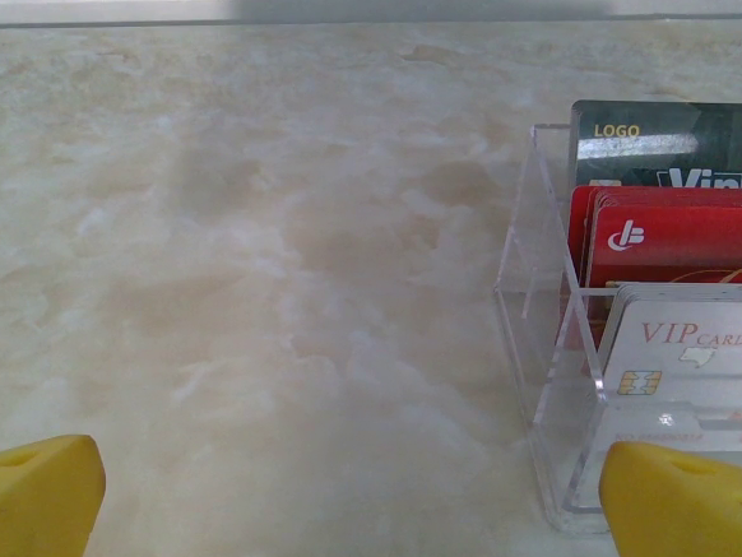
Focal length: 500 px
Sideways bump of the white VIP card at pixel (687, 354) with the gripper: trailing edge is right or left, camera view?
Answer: left
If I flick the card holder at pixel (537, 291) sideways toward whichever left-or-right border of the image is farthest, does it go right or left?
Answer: left
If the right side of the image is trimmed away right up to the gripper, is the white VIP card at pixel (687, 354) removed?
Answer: yes
